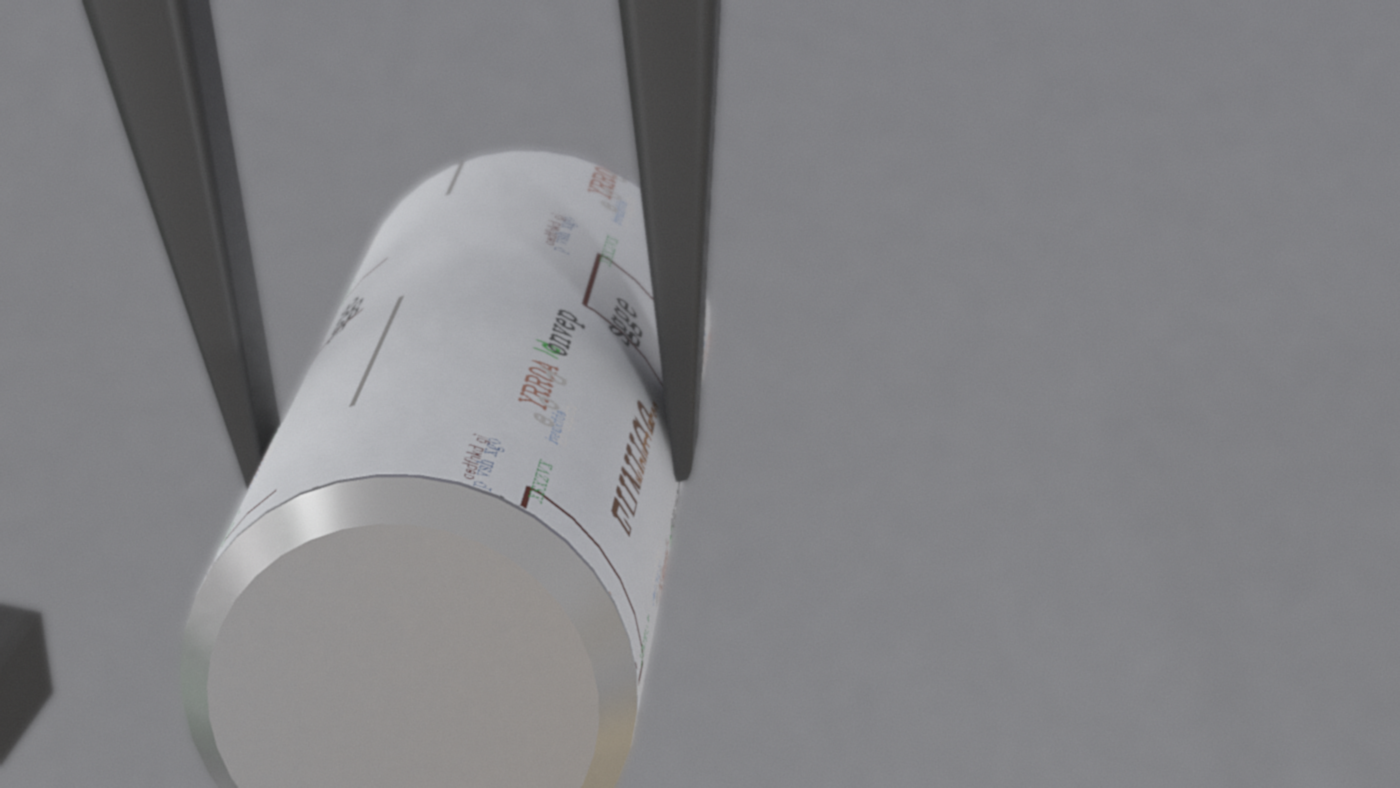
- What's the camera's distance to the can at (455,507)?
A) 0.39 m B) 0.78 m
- A) 0.39 m
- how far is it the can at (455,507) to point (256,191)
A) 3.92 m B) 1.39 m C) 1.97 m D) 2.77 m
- C) 1.97 m
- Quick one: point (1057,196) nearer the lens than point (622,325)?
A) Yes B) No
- B) No
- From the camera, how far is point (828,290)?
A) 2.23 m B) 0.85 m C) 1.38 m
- A) 2.23 m
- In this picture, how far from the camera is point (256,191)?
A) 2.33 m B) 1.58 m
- A) 2.33 m
